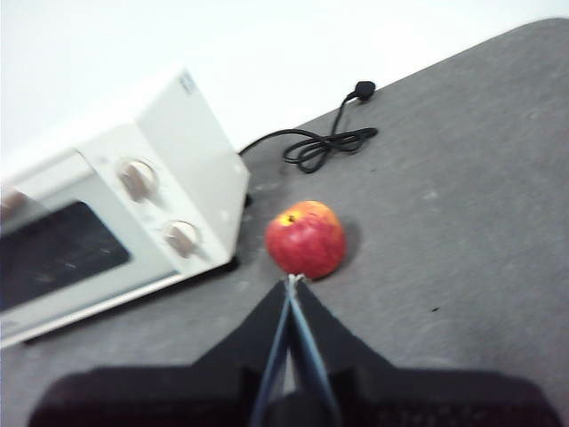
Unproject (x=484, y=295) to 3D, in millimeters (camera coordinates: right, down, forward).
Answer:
(144, 63, 302)

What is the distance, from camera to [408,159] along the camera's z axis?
505mm

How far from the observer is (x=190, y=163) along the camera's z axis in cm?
42.9

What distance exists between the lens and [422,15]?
0.680 metres

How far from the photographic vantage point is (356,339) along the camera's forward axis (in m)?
0.091

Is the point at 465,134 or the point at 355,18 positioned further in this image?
the point at 355,18

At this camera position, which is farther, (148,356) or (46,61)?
(46,61)

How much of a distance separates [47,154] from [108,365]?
0.227m

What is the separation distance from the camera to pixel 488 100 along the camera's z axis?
21.15 inches

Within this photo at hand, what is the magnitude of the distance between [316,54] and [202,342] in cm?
53.3

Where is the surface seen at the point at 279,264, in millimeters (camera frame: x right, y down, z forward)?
(-12, 50, 384)

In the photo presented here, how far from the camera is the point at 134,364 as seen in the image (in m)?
0.413

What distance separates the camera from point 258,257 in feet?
1.557

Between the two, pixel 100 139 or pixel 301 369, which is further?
pixel 100 139

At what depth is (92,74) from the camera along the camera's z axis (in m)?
0.727

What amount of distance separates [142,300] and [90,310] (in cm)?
5.9

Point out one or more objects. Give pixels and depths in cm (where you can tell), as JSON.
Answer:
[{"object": "oven", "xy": [116, 205], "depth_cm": 39.8}, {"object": "apple", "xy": [304, 238], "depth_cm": 36.4}, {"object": "cord", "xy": [324, 143]}]

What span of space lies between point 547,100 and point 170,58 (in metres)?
0.586
